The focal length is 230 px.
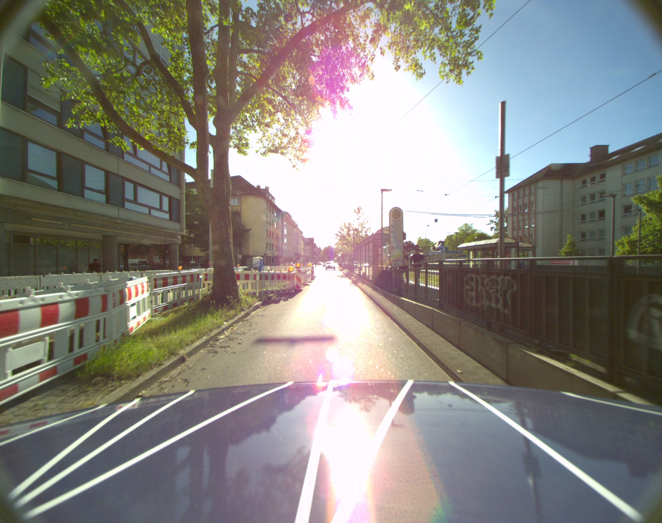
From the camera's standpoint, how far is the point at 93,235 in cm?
1168

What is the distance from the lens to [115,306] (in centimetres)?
382

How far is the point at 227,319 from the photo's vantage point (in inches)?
234

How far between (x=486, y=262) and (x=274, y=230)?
137 feet

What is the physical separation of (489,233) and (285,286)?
69.7m

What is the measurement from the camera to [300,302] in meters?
9.58

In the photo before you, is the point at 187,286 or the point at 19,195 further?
the point at 19,195

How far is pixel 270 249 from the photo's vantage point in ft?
160

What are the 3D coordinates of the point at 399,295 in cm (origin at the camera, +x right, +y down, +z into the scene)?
(213, 98, 737)

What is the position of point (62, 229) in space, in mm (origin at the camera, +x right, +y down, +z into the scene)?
(-11947, -1513, 10309)

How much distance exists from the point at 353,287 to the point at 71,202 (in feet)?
46.4

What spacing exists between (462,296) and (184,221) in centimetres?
2030

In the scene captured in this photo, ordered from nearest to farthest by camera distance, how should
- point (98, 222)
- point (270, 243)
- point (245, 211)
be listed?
point (98, 222), point (245, 211), point (270, 243)

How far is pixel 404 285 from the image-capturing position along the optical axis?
694 centimetres

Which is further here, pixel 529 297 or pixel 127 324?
pixel 127 324

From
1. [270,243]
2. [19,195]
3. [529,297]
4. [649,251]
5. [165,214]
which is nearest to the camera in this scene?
[529,297]

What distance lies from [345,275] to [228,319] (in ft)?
64.2

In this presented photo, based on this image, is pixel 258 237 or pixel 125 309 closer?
pixel 125 309

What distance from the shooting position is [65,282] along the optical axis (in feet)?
30.9

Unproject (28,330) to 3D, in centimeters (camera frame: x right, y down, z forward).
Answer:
(-323, 71, 247)

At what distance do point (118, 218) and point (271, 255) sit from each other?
36.7m

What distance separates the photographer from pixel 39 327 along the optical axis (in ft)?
8.53

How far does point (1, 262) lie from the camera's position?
849 centimetres
